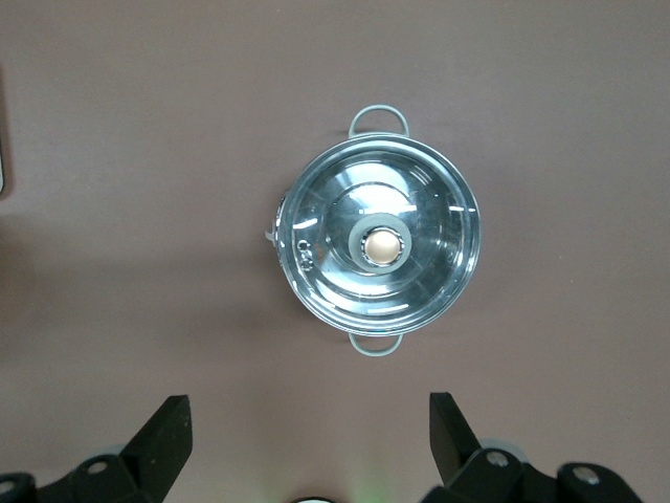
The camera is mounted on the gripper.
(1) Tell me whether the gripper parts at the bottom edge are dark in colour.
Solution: Yes, the gripper parts at the bottom edge are dark.
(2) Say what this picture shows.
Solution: A shiny metal pot with a clear lid and two loop handles sits on a plain brownish surface, with two black gripper fingers at the bottom of the view.
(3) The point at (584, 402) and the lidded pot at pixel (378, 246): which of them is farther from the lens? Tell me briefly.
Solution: The point at (584, 402).
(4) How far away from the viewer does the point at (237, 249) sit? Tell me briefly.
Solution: Depth: 617 millimetres.
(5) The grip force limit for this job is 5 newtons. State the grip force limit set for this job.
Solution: 5 newtons
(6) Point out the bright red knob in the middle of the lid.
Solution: The knob in the middle of the lid is pale beige, not bright red.
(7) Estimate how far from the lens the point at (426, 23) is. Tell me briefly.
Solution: Maybe 557 millimetres.
